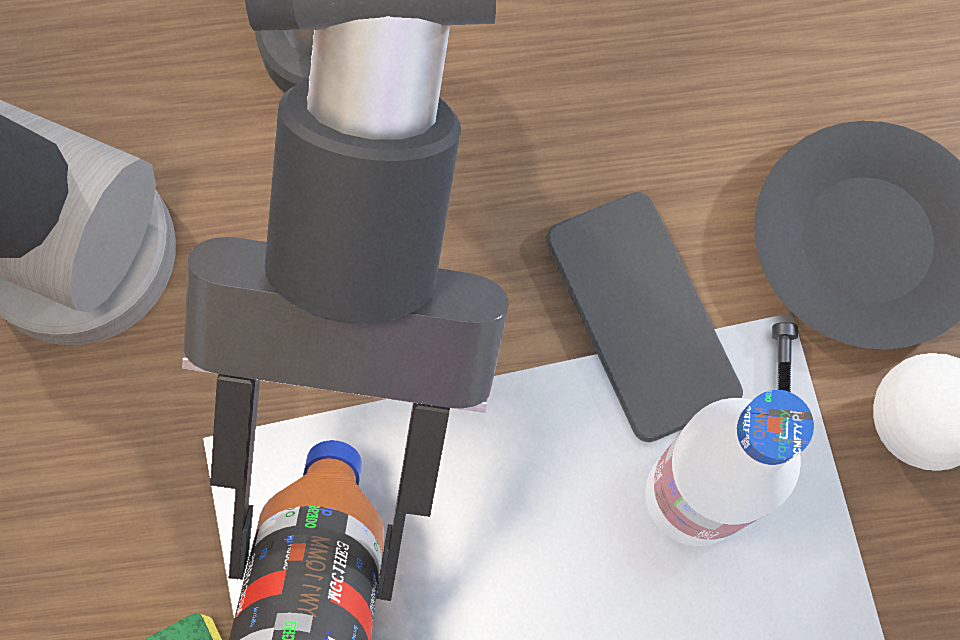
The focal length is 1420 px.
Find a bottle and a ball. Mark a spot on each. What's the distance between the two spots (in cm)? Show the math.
Bottle: pixel (314, 556), depth ≈ 65.8 cm
Ball: pixel (921, 411), depth ≈ 78.3 cm
Offset across the image ≈ 32.5 cm
Depth offset = 78.3 − 65.8 = 12.5 cm
Distance = √(offset across the image² + depth offset²) = √(32.5² + 12.5²) = 34.8 cm
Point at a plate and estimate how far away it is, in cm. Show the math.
Position in the image: (864, 234)
Edges: (857, 121), (857, 345)
Apparent span = 345 − 121 = 224 px
Real span ≈ 14.1 cm
Depth = focal length × real span ÷ apparent span = 1420 × 14.1 ÷ 224 = 89.4 cm
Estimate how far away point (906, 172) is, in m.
0.873
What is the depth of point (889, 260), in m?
0.864
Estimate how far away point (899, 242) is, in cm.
86.7
